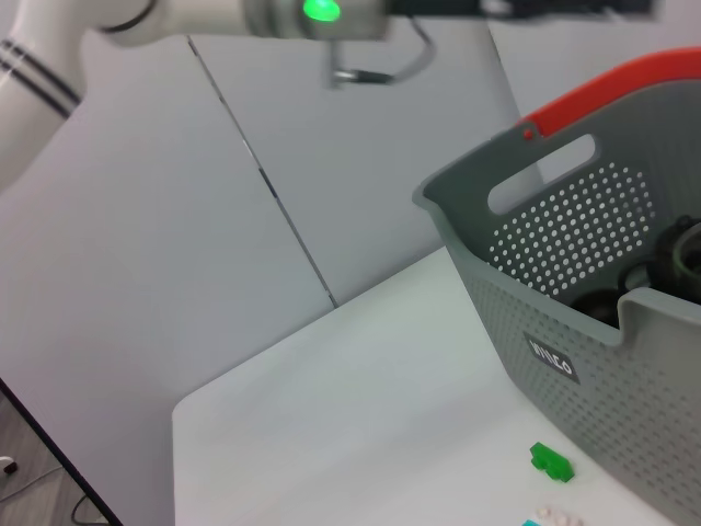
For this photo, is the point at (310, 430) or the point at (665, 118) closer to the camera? The point at (665, 118).
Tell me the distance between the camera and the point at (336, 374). ~729 millimeters.
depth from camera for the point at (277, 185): ~812 millimeters.
